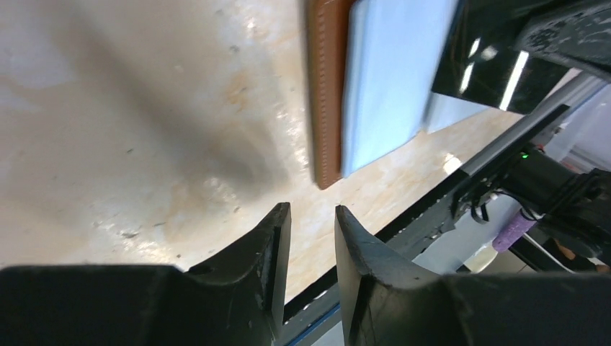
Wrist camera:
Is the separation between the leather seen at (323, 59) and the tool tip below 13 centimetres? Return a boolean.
True

